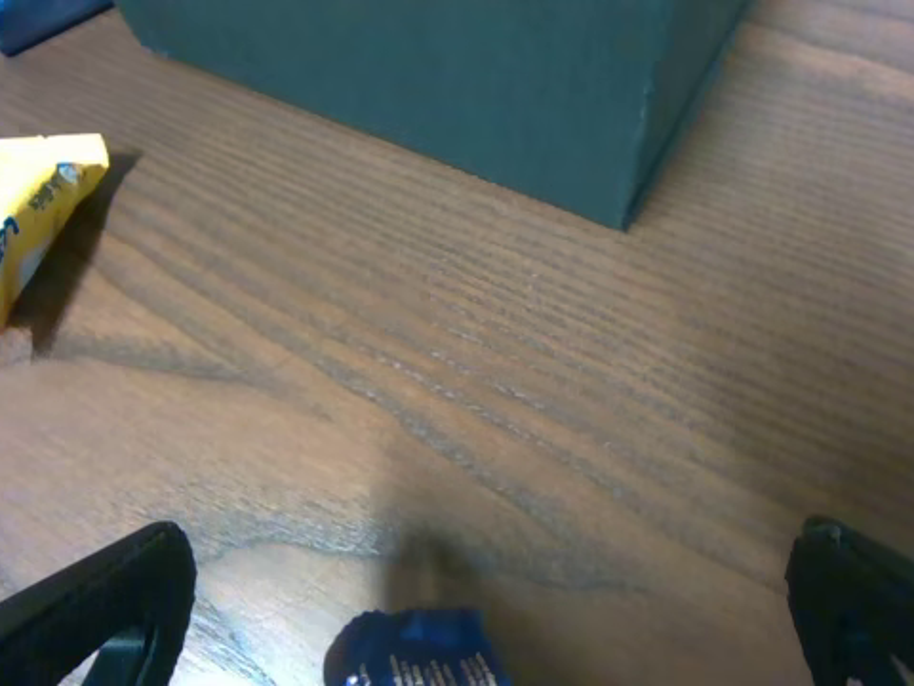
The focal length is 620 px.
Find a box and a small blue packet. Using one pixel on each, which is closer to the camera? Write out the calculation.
Box: at (539, 92), depth ≈ 15.4 cm
Small blue packet: at (417, 646), depth ≈ 11.9 cm
Compare the depths: 11.9 < 15.4
Answer: small blue packet
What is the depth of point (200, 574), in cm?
14.7
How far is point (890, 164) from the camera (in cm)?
19.2
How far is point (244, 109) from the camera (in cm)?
22.0
